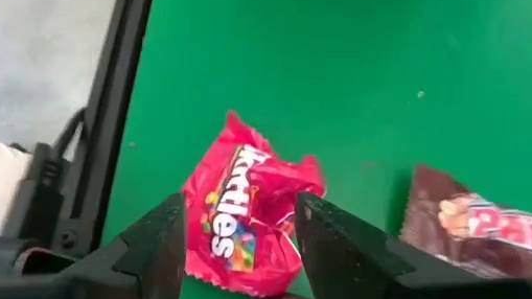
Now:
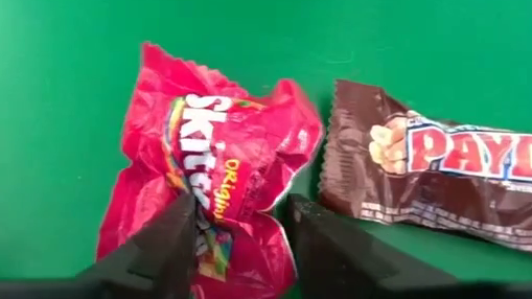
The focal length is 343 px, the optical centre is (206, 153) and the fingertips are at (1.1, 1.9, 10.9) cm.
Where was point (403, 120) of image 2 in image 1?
[466, 199]
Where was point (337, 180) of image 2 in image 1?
[413, 235]
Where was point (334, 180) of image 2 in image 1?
[412, 235]
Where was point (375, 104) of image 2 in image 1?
[444, 184]
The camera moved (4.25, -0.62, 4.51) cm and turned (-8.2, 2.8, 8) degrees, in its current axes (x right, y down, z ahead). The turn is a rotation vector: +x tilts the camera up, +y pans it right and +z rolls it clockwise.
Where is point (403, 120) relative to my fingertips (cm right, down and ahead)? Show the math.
Match in image 1: (466, 199)
Lens distortion: small
Corrected for the turn = (466, 199) rotated by (8.2, -2.8, -8) degrees = (441, 115)
Parallax in x = 441 - 403 = 38 px
Pixels from centre = 441 - 206 = 235 px
Depth = (focal length · move right - pixels from centre · move ahead) / parallax = (343 · 4.25 - 235 · 4.51) / 38 = (1457.75 - 1059.85) / 38 = 397.9 / 38 = 10.5 cm
Right of the camera = (x - centre x) · depth / focal length = (403 - 206) · 10.5 / 343 = 6.0 cm
Down from the camera = (y - centre y) · depth / focal length = (120 - 153) · 10.5 / 343 = -1.0 cm
Offset = (right, down, depth) - fingertips = (6.0, -1.0, 10.5) - (1.1, 1.9, 10.9) = (4.9, -2.9, -0.4) cm
Between the fingers? no
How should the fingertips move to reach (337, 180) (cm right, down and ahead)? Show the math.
Match in image 1: (413, 235)
Lens distortion: small
Corrected for the turn = (413, 235) rotated by (8.2, -2.8, -8) degrees = (393, 156)
Parallax in x = 393 - 337 = 56 px
Pixels from centre = 393 - 206 = 187 px
Depth = (focal length · move right - pixels from centre · move ahead) / parallax = (343 · 4.25 - 187 · 4.51) / 56 = (1457.75 - 843.37) / 56 = 614.38 / 56 = 11.0 cm
Right of the camera = (x - centre x) · depth / focal length = (337 - 206) · 11.0 / 343 = 4.2 cm
Down from the camera = (y - centre y) · depth / focal length = (180 - 153) · 11.0 / 343 = 0.9 cm
Offset = (right, down, depth) - fingertips = (4.2, 0.9, 11.0) - (1.1, 1.9, 10.9) = (3.1, -1.0, 0.1) cm
Between the fingers? maybe
